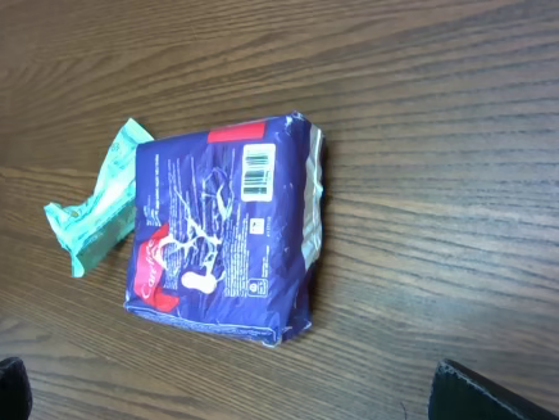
Right now, the green packet at pixel (92, 225) is 0.27 m from the gripper tips.
Right now, the purple pack at pixel (228, 180) is 0.16 m from the gripper tips.
